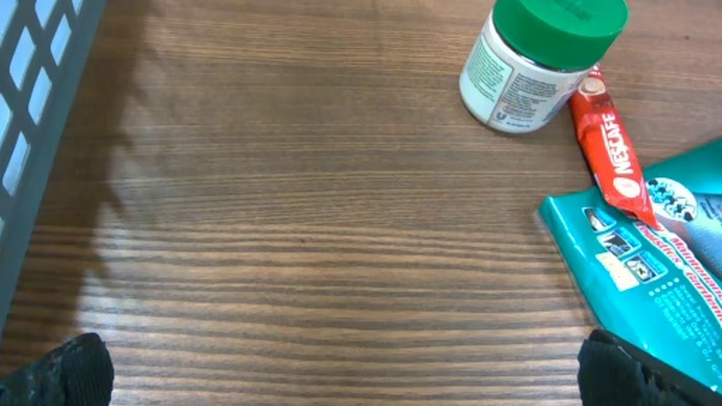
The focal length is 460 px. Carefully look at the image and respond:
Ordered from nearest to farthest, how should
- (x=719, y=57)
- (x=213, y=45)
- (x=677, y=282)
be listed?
(x=677, y=282)
(x=213, y=45)
(x=719, y=57)

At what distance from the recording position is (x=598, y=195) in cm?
27.1

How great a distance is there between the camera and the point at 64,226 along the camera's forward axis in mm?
224

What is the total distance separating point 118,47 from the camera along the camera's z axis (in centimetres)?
28.5

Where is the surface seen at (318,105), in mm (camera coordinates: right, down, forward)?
(-27, -62, 287)

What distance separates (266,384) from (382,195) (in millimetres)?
117

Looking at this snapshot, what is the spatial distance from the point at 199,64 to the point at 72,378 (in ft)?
0.806

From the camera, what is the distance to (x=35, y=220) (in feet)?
0.726

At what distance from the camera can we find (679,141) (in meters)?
0.321

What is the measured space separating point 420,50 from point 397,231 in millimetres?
147

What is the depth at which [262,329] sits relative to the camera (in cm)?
21.6

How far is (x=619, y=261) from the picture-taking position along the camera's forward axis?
245mm

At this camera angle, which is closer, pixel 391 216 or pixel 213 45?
pixel 391 216

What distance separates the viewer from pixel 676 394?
2.77 inches

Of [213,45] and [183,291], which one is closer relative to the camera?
[183,291]

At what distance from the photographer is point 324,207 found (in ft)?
0.828

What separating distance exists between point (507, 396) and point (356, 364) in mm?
73

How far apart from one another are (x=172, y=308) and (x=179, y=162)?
8.2 cm

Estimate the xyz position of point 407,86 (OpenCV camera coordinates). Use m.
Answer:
(0.031, -0.078, 0.306)

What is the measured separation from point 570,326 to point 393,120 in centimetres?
15.5

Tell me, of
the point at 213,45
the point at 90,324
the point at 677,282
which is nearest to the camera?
the point at 90,324

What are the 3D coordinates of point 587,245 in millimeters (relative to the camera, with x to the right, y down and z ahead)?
(122, 23, 248)

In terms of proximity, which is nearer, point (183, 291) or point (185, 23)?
point (183, 291)
